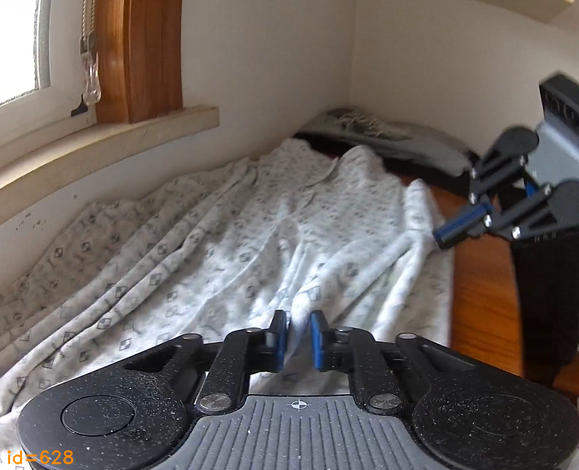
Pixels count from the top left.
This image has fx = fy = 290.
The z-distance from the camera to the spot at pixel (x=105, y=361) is 5.9 inches.
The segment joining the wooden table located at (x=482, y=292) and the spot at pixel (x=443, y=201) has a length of 8.1 inches.
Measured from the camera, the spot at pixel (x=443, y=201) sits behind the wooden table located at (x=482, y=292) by 6.7 inches.
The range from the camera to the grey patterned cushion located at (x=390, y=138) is 20.6 inches.
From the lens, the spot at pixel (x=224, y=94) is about 14.7 inches away.
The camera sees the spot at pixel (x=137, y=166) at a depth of 11.6 inches.
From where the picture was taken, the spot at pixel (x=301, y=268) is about 8.8 inches away.
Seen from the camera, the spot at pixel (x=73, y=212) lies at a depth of 9.5 inches.
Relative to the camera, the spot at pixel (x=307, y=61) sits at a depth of 20.6 inches.
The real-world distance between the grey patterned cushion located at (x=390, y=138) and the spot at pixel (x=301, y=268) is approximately 16.3 inches.
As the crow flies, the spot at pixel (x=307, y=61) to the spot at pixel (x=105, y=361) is 23.6 inches.
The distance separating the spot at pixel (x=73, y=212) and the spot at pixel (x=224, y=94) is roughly 10.1 inches.
